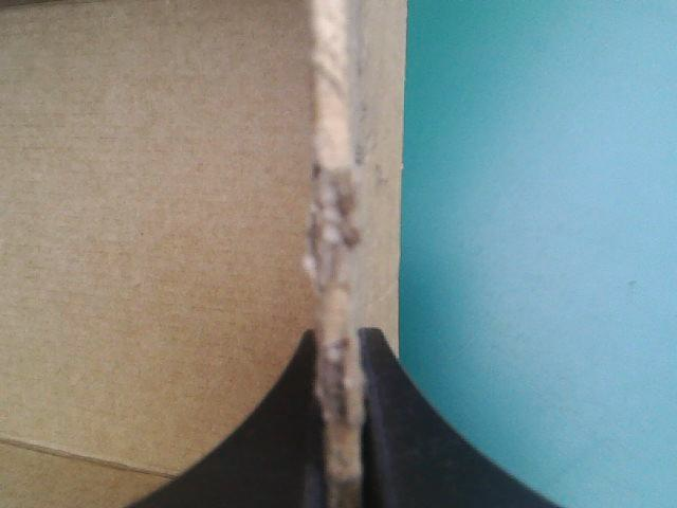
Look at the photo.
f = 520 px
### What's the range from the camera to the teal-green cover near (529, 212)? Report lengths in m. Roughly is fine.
About 0.31m.

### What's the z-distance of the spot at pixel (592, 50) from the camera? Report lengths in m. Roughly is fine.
About 0.32m.

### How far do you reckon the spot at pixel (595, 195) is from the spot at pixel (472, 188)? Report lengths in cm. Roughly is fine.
About 7cm.

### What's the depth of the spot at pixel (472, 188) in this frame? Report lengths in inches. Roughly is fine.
About 13in.

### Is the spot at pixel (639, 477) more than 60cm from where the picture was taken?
No.

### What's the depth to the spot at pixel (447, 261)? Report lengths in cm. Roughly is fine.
About 32cm.

